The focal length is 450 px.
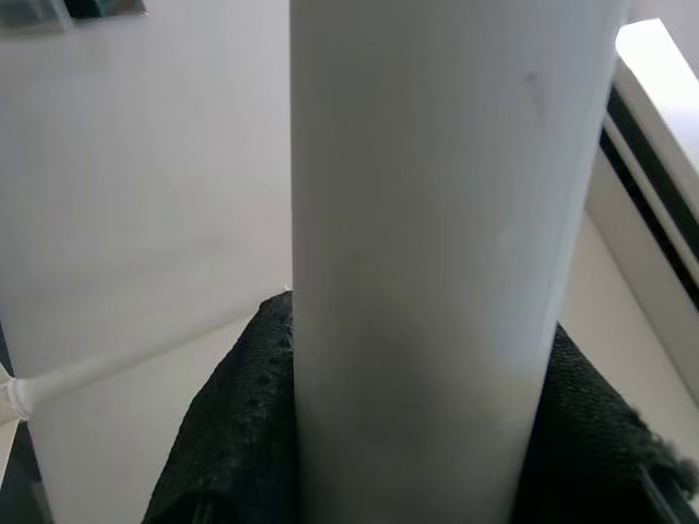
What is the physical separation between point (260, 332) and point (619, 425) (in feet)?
0.172

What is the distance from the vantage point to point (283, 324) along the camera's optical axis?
0.244 ft

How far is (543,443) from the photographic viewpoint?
61 mm

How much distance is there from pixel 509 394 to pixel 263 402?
0.107 ft

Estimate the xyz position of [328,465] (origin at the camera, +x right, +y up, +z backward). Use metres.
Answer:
(-0.003, -0.028, -0.062)

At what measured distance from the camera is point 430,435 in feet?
0.185

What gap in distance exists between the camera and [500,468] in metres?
0.061

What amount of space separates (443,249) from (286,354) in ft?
0.100

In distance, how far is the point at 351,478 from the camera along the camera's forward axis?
0.061 metres

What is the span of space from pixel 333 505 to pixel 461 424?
2.4 cm

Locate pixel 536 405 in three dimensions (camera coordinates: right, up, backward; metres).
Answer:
(0.026, -0.020, -0.062)

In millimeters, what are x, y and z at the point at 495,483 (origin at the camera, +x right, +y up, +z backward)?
(20, -30, -61)

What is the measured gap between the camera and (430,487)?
0.059 m

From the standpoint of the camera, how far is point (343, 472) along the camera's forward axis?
0.201ft

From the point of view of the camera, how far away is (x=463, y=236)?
5.2 cm

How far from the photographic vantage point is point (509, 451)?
0.061 meters
